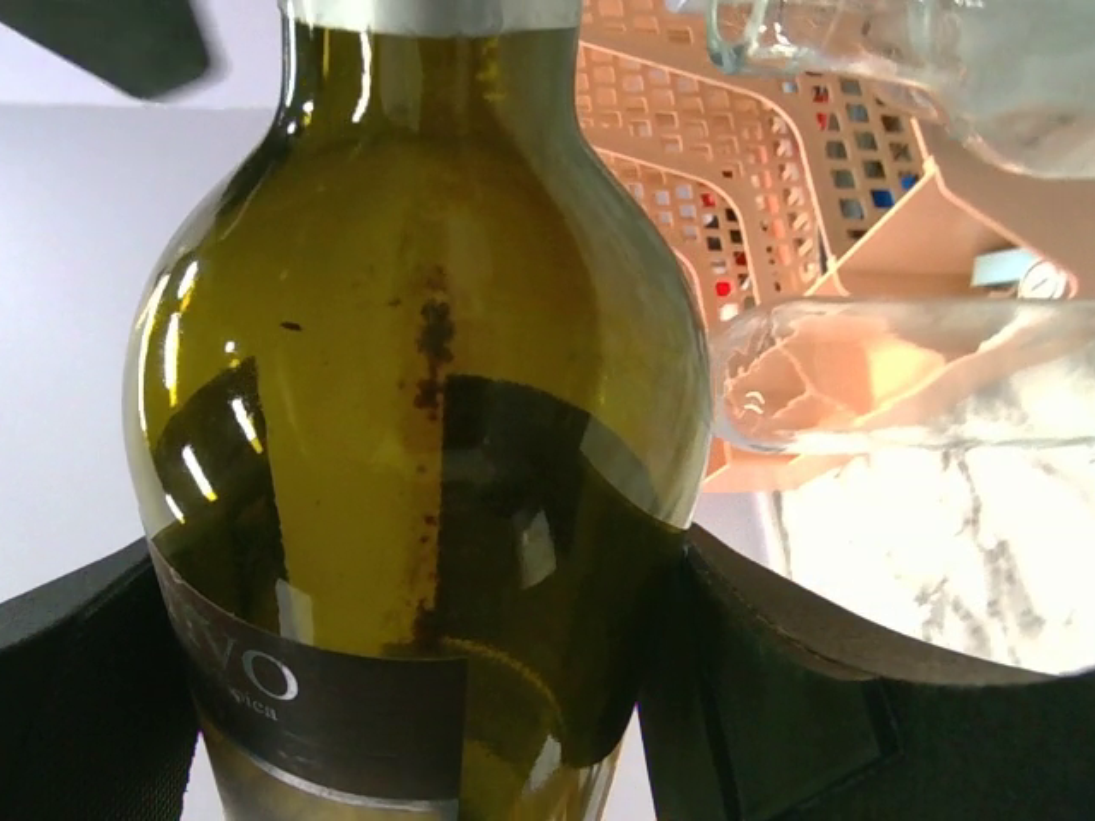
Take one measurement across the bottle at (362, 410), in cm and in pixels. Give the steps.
Physical span ≈ 6.2 cm
Edges: (127, 410), (709, 410)
Apparent span = 709 - 127 = 582 px
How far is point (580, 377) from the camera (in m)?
0.069
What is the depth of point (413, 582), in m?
0.070
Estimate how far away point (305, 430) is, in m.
0.066
